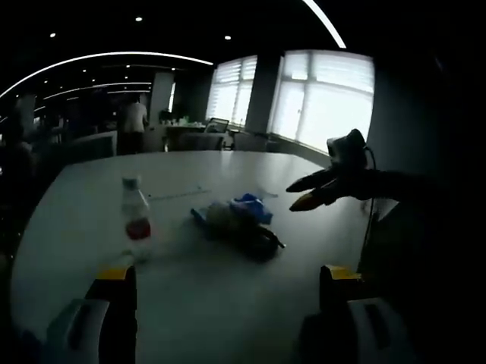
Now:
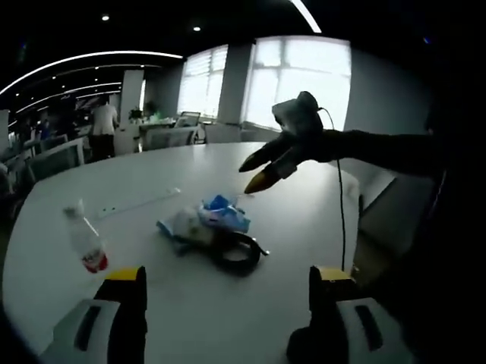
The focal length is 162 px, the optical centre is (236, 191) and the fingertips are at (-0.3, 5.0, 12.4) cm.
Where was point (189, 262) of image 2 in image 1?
[216, 247]
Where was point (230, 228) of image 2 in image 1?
[256, 218]
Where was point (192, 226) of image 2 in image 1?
[225, 214]
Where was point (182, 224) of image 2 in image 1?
[215, 213]
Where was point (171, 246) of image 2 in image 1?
[201, 231]
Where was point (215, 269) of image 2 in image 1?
[238, 255]
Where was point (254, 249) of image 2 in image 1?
[273, 242]
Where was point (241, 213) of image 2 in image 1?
[266, 207]
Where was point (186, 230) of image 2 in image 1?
[218, 218]
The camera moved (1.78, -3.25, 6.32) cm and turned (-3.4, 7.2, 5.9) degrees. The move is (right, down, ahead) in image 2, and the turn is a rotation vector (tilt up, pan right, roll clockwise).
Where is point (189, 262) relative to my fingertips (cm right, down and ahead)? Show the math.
Same point in image 1: (216, 247)
Lens distortion: too large to triangulate
Depth ≈ 30.0 cm
Right of the camera ≈ -9.6 cm
Down from the camera ≈ 14.6 cm
From the fingertips = (right, down, depth) − fingertips = (-9.6, 14.6, 30.0) − (-0.3, 5.0, 12.4) = (-9.3, 9.6, 17.6) cm
Would the fingertips close on that exact spot? no
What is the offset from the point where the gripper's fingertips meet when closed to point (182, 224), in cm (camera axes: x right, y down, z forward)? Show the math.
Same point in image 1: (215, 213)
Lens distortion: too large to triangulate
Depth ≈ 31.1 cm
Right of the camera ≈ -10.8 cm
Down from the camera ≈ 6.7 cm
From the fingertips = (right, down, depth) − fingertips = (-10.8, 6.7, 31.1) − (-0.3, 5.0, 12.4) = (-10.5, 1.7, 18.7) cm
Would the fingertips close on that exact spot? no
